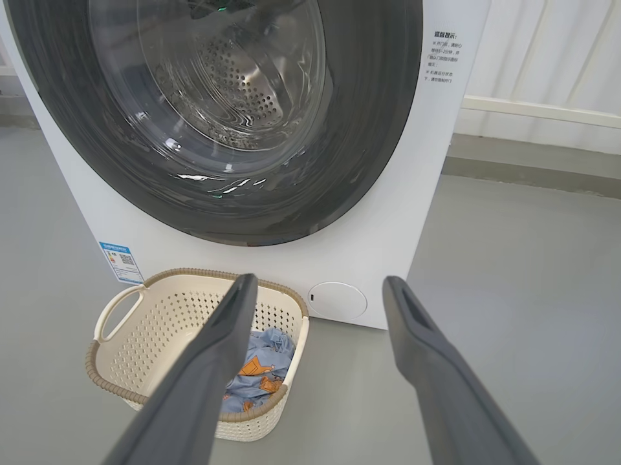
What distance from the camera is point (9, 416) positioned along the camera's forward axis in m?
0.457

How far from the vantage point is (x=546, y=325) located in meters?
0.624

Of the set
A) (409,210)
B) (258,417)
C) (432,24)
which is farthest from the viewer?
(409,210)

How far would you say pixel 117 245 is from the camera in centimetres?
58.2

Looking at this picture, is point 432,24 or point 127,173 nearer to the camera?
point 432,24

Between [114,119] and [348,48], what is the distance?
0.317 m

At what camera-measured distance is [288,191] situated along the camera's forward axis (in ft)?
1.308

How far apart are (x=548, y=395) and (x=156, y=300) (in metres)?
0.664

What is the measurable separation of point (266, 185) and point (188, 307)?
0.301m

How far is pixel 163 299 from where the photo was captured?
21.07 inches

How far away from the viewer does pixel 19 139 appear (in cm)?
126.5

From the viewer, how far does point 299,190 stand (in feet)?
1.287

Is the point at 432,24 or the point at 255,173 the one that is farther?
the point at 255,173

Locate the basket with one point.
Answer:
[110,361]

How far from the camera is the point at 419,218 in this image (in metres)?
0.426

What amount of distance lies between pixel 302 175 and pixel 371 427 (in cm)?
38.2

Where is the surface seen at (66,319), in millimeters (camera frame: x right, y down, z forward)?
(-472, 169, 602)

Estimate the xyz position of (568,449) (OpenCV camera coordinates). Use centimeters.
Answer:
(37.8, 31.8, 44.9)
